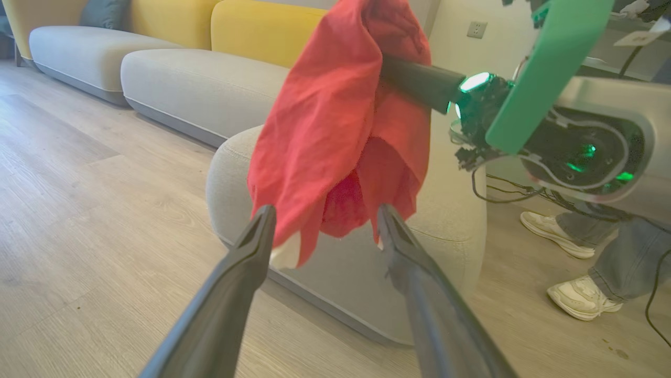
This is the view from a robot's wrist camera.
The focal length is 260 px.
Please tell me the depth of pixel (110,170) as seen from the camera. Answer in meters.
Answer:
~0.972 m.
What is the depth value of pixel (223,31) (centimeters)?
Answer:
~173.3 cm.
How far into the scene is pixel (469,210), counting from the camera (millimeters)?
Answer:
~459 mm.
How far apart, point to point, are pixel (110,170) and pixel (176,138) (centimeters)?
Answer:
~38.7 cm.
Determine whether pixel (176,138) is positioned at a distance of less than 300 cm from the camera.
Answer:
Yep.
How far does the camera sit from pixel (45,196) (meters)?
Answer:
~0.792 m.
